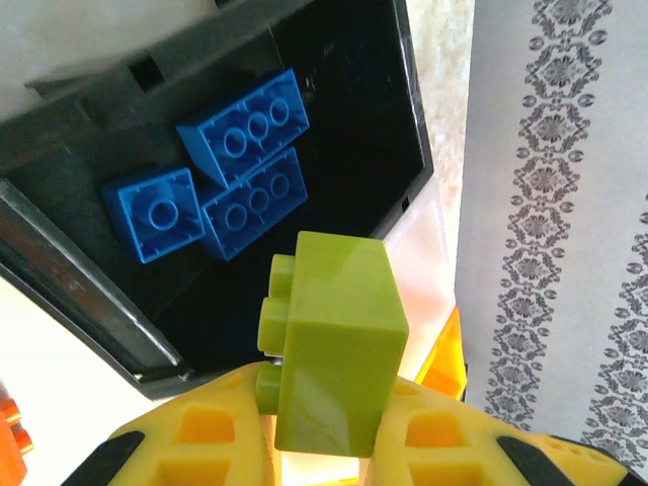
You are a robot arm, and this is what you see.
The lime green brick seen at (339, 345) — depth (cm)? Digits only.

6.4

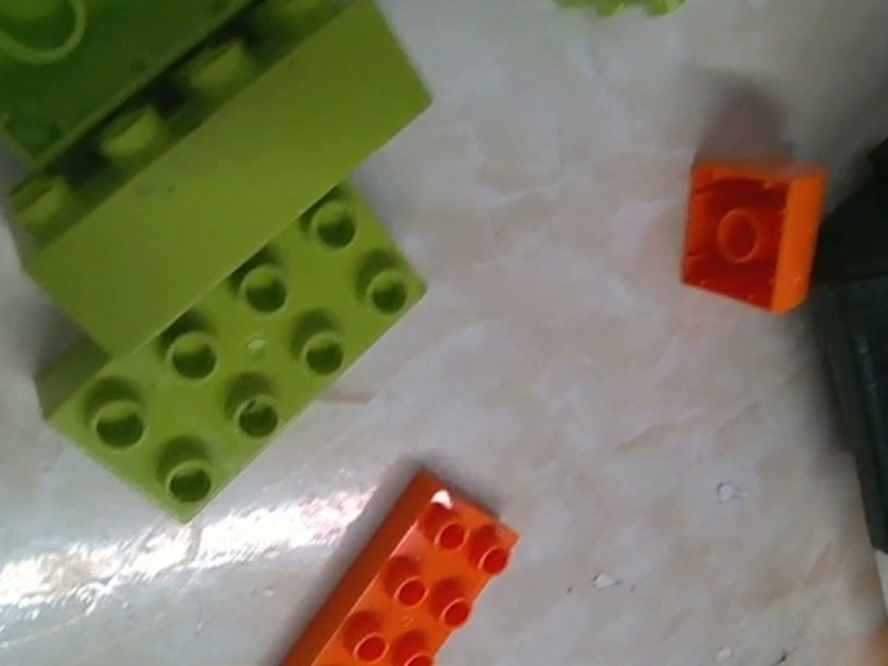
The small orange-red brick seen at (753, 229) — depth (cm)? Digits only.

19.5

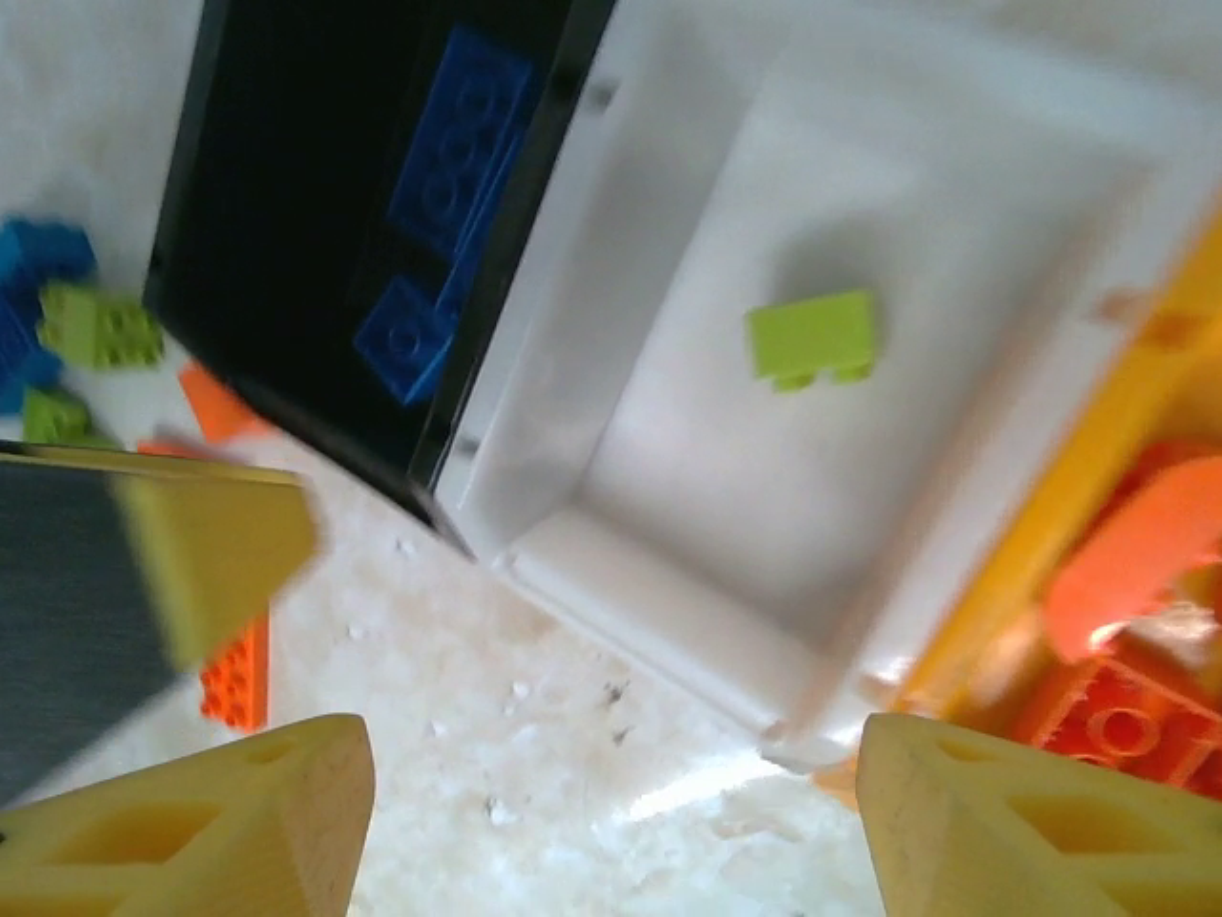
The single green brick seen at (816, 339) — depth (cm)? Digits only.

19.8

